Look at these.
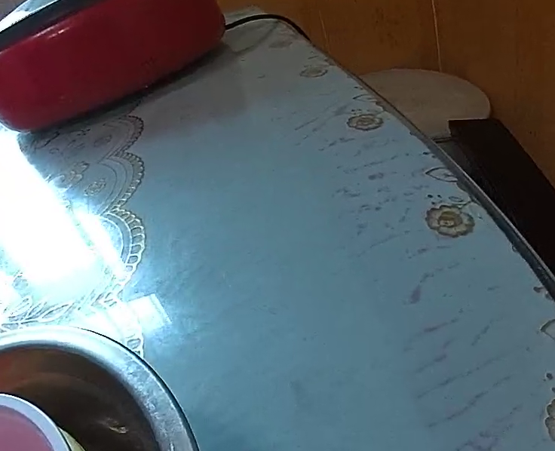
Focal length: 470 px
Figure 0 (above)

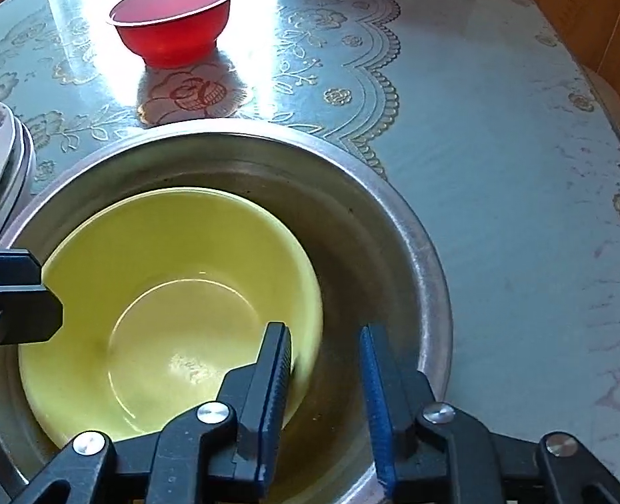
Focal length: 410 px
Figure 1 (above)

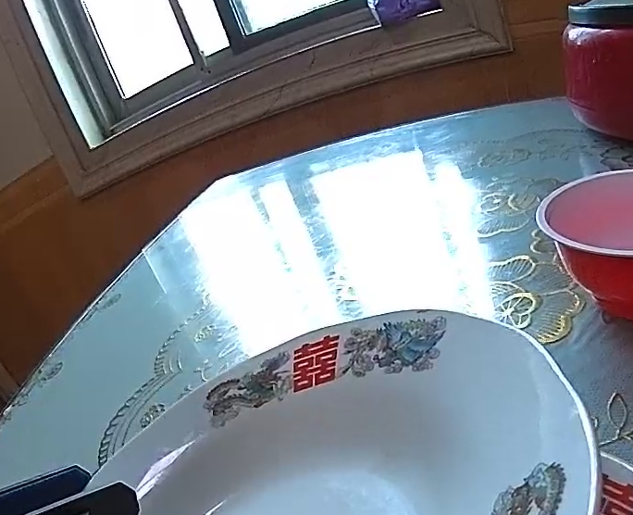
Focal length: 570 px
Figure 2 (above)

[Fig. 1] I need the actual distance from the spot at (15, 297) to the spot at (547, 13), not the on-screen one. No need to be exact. 160 cm
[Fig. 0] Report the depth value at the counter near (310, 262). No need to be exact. 24 cm, roughly.
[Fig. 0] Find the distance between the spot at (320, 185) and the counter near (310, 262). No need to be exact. Approximately 7 cm.
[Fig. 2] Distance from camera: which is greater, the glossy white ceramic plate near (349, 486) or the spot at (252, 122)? The spot at (252, 122) is the farther one.
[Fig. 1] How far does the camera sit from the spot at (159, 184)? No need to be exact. Around 18 cm.
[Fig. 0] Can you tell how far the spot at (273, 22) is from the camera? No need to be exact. Its depth is about 64 cm.
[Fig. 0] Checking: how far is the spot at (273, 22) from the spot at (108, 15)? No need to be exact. It comes to 27 cm.
